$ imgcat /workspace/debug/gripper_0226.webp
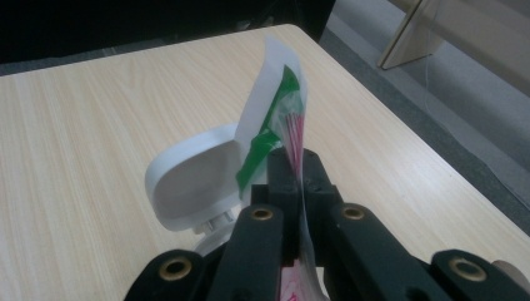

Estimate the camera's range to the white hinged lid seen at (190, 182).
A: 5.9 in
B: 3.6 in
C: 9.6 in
A
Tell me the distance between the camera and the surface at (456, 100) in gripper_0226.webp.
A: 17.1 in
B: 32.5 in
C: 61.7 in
C
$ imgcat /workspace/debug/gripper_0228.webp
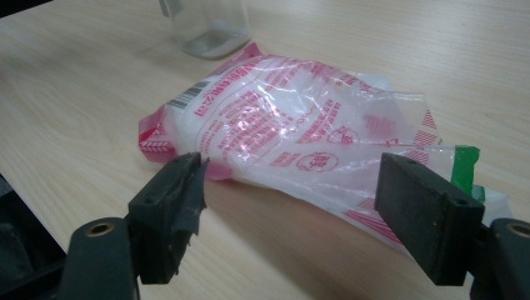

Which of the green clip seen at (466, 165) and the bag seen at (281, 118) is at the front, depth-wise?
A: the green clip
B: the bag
A
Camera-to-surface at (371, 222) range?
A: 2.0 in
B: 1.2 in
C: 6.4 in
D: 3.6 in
D
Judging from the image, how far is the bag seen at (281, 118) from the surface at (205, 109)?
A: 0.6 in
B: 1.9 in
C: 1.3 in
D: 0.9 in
B
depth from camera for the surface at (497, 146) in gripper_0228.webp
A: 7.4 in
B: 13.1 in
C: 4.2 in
A
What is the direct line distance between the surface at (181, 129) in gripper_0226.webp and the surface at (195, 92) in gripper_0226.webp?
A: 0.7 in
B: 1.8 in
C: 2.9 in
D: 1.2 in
C
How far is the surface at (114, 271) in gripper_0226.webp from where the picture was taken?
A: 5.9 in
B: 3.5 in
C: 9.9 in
C
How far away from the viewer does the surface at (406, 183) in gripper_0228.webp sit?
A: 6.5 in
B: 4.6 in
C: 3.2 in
C
